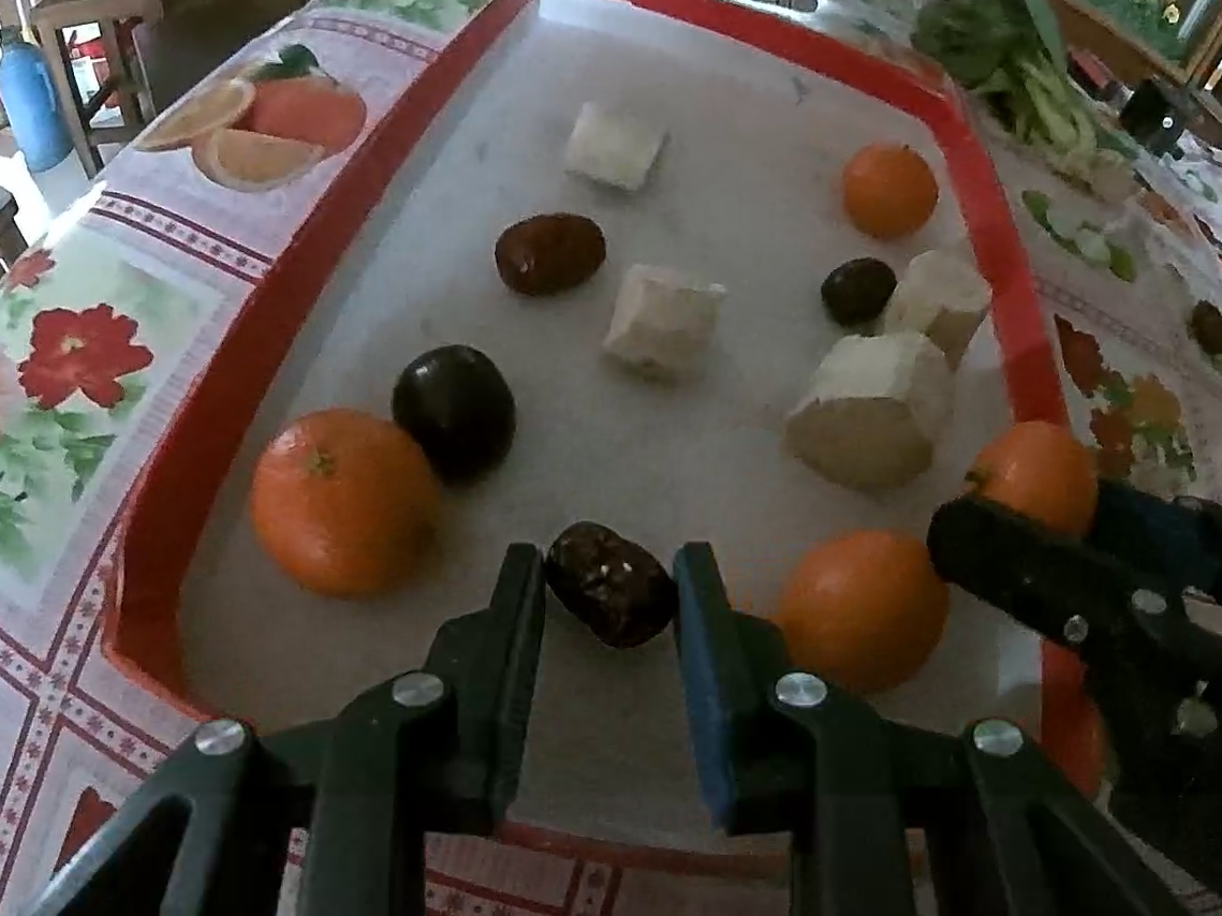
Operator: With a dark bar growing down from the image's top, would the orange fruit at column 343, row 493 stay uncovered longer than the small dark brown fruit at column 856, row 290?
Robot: yes
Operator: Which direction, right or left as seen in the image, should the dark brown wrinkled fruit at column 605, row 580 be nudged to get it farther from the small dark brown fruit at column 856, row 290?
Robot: left
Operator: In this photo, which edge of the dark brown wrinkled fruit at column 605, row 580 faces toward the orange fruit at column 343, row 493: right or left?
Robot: left
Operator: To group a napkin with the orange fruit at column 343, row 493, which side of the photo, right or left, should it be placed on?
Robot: left
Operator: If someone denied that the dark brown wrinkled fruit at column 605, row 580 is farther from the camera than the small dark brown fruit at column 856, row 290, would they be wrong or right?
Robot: right
